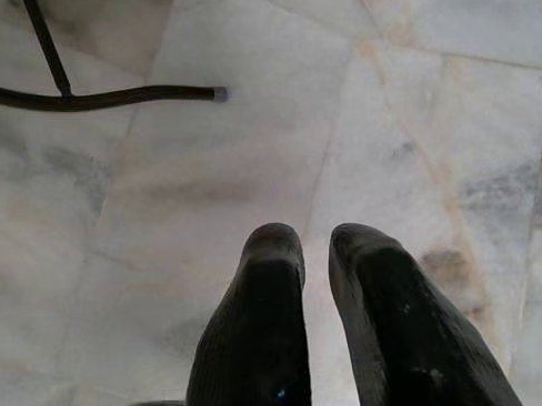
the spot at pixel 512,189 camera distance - 68.9 centimeters.
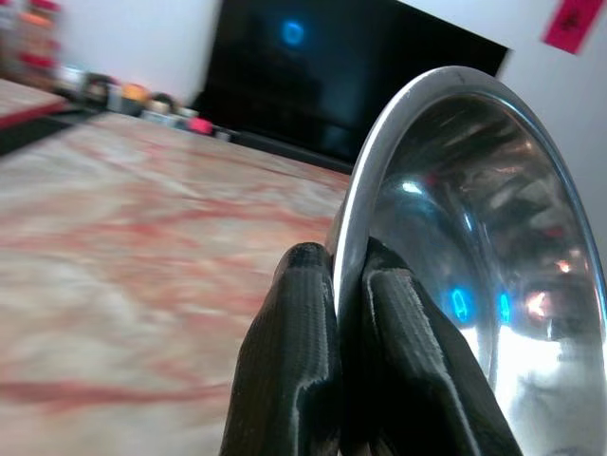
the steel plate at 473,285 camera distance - 17.7 centimeters.
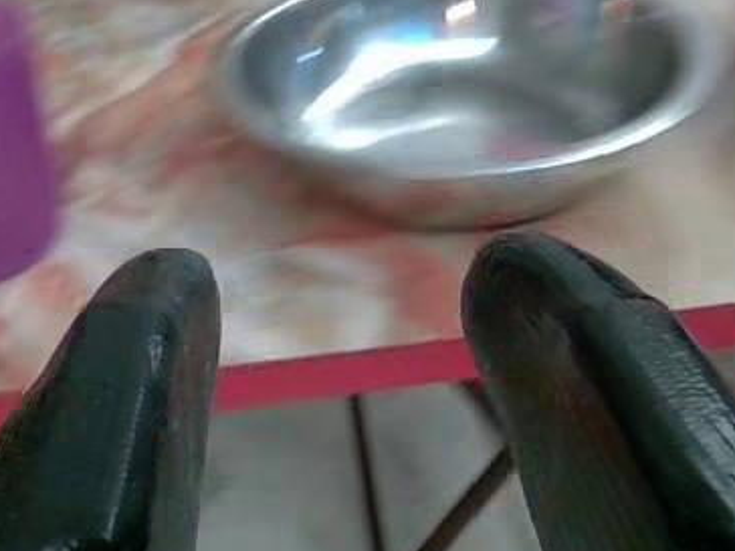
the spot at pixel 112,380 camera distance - 6.6 centimeters.
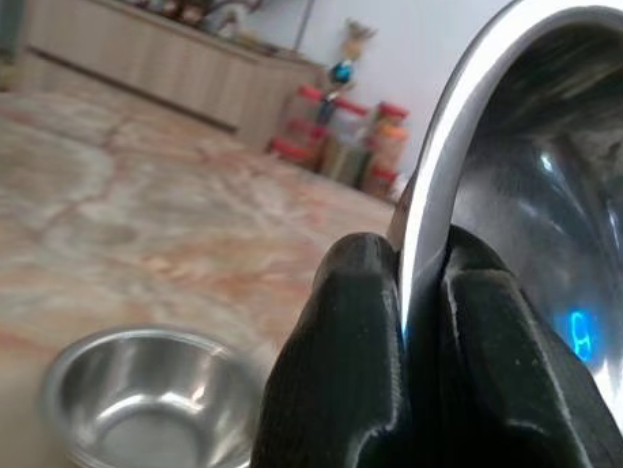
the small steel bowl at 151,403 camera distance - 33.1 centimeters.
